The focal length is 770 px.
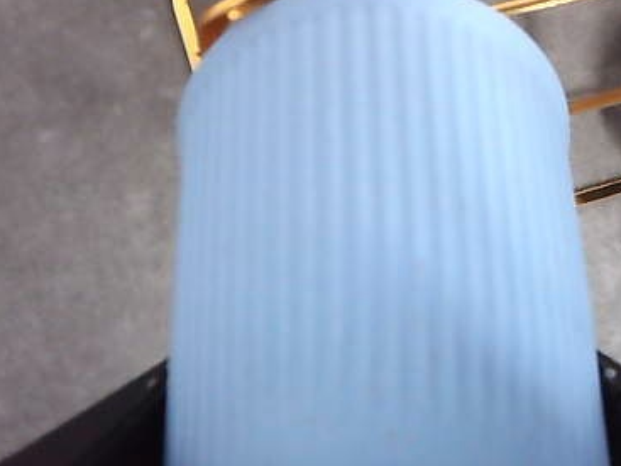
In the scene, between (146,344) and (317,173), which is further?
(146,344)

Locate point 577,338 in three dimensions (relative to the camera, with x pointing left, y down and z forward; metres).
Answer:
(-0.035, 0.014, 0.099)

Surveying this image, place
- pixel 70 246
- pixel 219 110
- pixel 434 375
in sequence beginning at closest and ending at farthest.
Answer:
pixel 434 375 → pixel 219 110 → pixel 70 246

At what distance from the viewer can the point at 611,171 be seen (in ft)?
1.07

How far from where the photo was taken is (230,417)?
93 millimetres

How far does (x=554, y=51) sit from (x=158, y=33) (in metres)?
0.16

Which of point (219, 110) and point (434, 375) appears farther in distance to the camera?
point (219, 110)

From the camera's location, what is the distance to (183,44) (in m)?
0.31

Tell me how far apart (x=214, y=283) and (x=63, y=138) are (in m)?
0.22

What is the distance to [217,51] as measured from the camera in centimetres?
11.5

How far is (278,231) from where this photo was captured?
0.315 ft

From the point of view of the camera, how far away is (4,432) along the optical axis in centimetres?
29.8

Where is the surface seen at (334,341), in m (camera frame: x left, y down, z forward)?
(-0.003, 0.013, 0.089)

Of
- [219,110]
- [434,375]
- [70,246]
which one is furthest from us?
[70,246]

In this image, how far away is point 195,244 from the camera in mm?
107

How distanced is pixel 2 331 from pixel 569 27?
258mm

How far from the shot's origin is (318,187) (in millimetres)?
96

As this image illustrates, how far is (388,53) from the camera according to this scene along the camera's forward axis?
100 millimetres

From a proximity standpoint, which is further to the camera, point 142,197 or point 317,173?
point 142,197

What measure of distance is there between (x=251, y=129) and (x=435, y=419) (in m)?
0.04

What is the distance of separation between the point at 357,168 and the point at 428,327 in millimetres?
22

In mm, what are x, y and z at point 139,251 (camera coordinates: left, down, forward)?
(65, 7, 303)
